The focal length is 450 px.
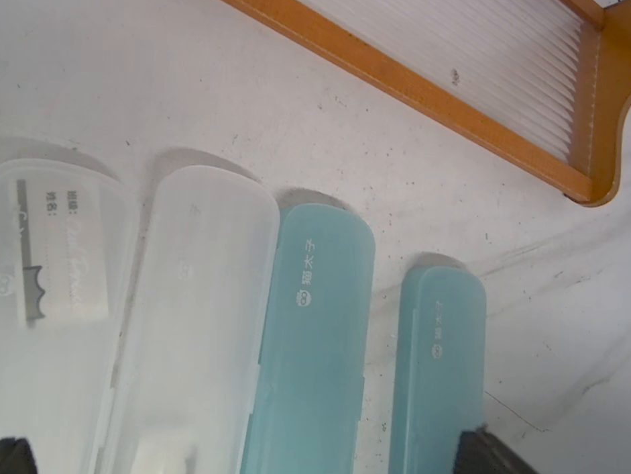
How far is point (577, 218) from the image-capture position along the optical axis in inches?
19.93

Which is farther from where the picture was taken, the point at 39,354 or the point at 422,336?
the point at 422,336

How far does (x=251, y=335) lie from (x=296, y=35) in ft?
0.57

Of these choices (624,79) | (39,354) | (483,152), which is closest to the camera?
(39,354)

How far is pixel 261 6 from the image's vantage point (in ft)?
0.84

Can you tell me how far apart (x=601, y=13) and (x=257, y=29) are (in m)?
0.40

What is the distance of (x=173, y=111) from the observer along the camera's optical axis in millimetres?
244

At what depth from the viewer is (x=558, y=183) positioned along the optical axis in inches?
17.38

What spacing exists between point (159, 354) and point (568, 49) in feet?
1.52

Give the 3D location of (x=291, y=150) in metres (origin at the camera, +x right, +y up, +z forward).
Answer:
(-0.017, 0.054, 0.295)

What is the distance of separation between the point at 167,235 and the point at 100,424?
3.80 inches

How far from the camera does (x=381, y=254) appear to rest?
343 mm

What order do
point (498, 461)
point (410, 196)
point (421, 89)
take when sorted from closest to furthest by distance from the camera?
point (498, 461)
point (421, 89)
point (410, 196)

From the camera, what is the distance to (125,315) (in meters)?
0.23

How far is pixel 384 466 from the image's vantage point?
0.34m

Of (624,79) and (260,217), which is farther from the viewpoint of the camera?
(624,79)

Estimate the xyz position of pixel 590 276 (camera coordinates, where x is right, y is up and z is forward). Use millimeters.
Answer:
(265, -33, 519)

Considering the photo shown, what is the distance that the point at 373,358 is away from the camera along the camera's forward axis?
1.114 feet

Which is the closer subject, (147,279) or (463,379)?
(147,279)

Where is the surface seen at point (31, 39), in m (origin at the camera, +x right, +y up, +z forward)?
(-0.142, 0.093, 0.196)

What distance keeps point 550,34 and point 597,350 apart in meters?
0.29

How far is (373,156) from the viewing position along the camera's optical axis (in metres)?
0.34

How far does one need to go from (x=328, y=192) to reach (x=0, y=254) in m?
0.20
